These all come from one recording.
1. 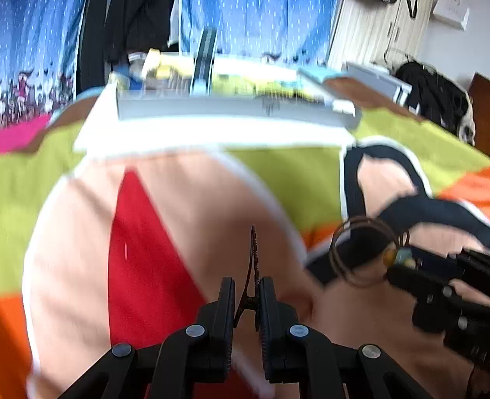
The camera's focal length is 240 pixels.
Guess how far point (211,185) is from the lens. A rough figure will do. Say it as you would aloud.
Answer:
Twenty-three centimetres.
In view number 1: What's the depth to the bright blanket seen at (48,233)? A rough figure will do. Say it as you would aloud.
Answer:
Fifteen centimetres.
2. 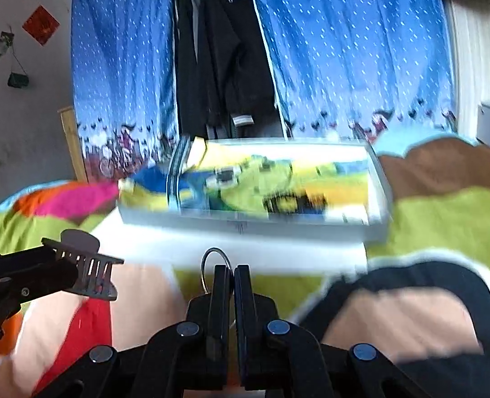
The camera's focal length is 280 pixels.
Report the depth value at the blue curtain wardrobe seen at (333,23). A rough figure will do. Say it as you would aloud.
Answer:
Seventy-seven centimetres.
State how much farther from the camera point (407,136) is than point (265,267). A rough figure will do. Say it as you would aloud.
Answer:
Twenty centimetres.
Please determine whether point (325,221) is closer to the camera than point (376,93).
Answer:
Yep.
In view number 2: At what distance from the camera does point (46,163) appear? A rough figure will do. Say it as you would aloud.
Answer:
One hundred ninety-eight centimetres.
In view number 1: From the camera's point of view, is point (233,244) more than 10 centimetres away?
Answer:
Yep.
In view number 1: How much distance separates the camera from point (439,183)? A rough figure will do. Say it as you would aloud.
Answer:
Thirty-four centimetres.
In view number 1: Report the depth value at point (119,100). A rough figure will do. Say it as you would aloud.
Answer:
Twenty-two centimetres.
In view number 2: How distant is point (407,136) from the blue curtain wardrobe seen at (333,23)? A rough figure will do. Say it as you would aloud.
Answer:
Fifty-five centimetres.
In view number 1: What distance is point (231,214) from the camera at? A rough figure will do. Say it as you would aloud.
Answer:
Twenty-three centimetres.
